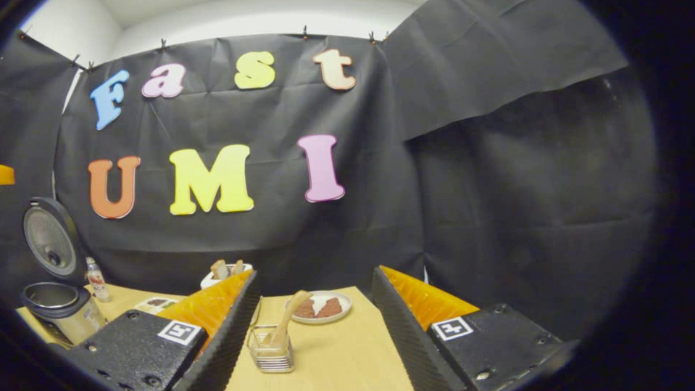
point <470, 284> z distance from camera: 75.6 cm
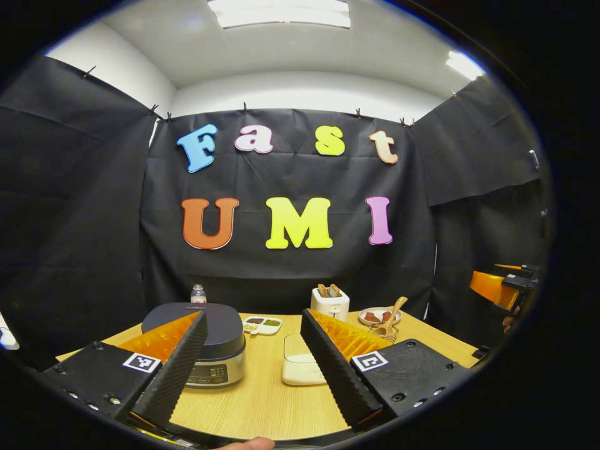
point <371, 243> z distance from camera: 103.9 cm
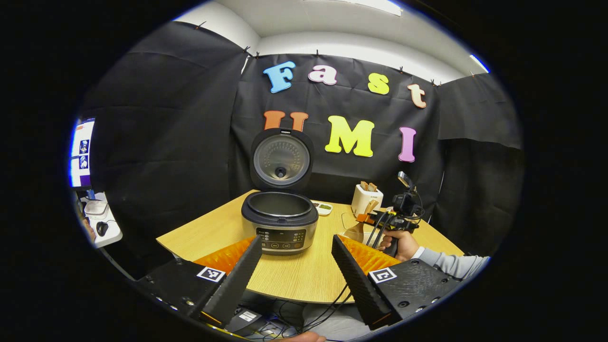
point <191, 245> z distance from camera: 31.1 cm
